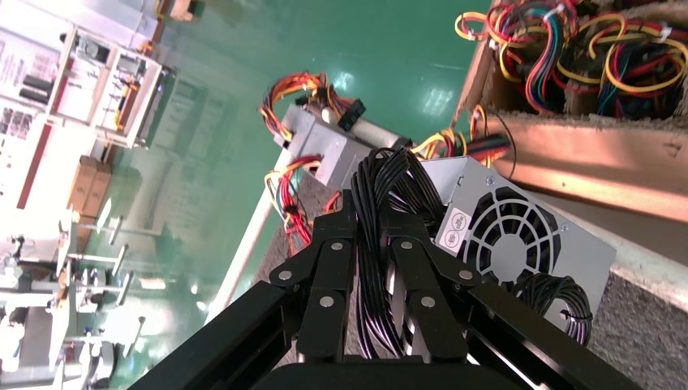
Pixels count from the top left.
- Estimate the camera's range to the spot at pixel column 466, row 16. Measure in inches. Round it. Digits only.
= 14
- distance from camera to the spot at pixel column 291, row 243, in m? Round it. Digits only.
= 0.50
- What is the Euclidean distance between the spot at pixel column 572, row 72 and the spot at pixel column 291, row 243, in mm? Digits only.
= 378
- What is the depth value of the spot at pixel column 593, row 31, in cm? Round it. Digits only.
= 28
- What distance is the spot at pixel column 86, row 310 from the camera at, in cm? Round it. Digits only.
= 429
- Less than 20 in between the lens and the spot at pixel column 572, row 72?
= Yes.
